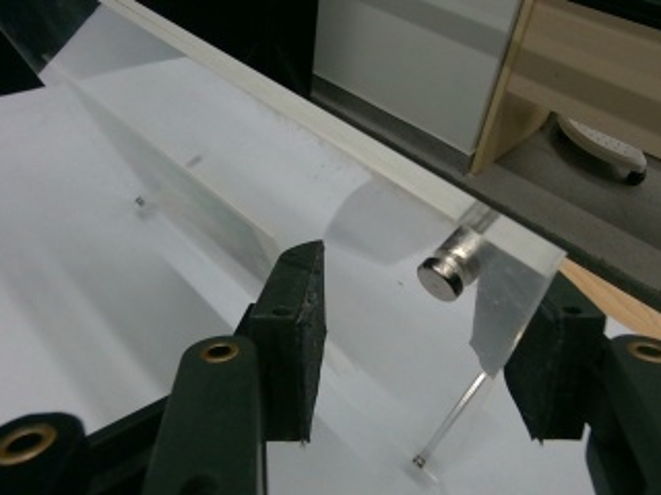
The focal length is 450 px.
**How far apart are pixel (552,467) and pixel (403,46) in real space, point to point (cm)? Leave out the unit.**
148.8

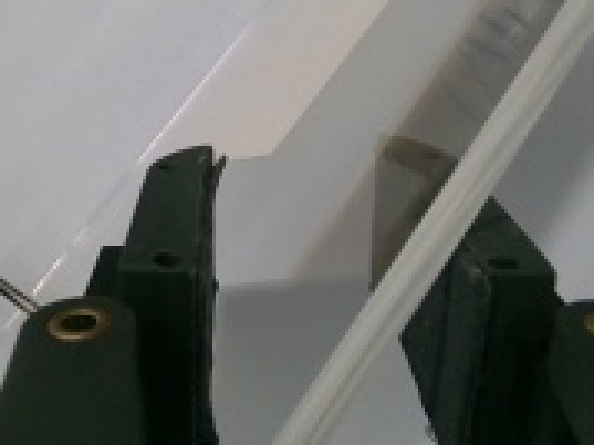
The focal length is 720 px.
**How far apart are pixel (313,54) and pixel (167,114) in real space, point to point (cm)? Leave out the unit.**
6.9

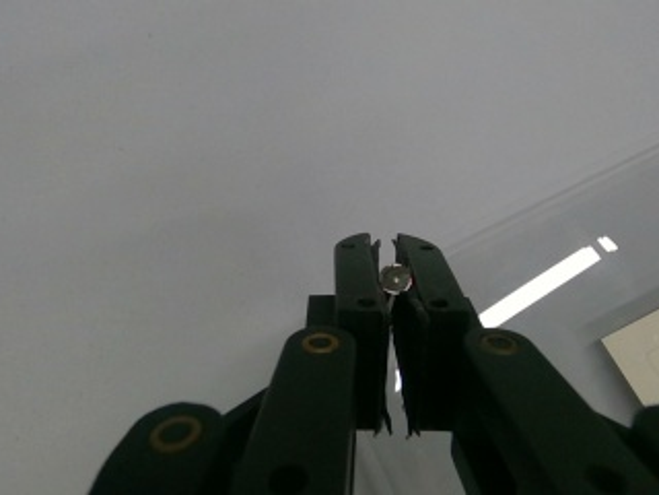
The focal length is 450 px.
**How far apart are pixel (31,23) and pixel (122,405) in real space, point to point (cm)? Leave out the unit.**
14.4

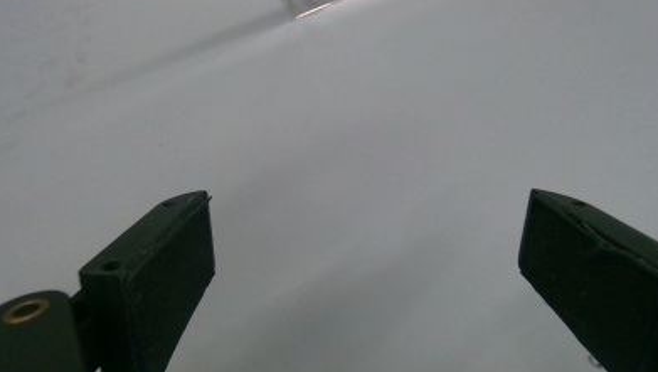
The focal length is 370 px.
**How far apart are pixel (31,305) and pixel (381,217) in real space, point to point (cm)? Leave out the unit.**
11.7

